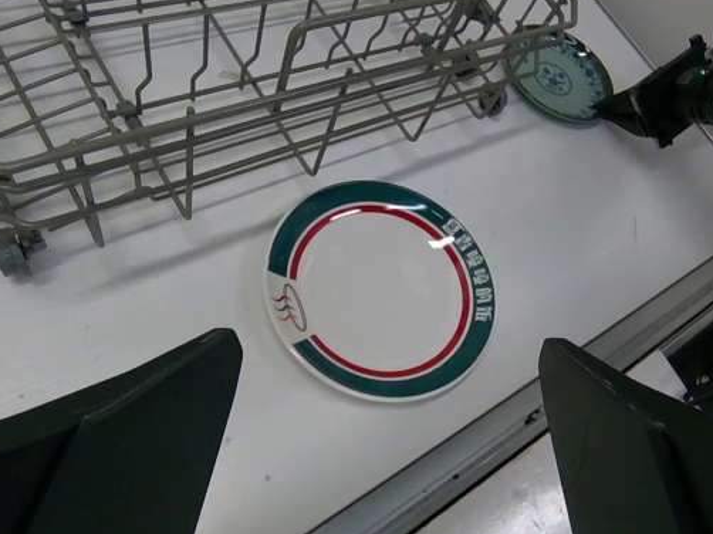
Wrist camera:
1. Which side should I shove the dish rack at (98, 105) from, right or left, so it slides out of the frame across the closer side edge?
right
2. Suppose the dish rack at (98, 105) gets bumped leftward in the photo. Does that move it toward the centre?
no
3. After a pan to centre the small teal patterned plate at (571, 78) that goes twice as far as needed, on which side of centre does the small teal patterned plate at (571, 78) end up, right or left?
left
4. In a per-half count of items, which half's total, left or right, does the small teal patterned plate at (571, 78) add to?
right
